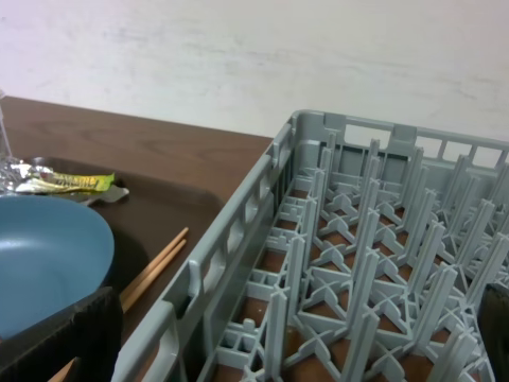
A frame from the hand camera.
Q: Where is the large brown serving tray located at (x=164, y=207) left-right relative to the gripper fingers, and how far? Tell me briefly.
A: 17 centimetres left, approximately.
Q: What distance along the pointing axis separates the jaws from the large brown serving tray? Tell me briefly.
A: Looks like 29 centimetres.
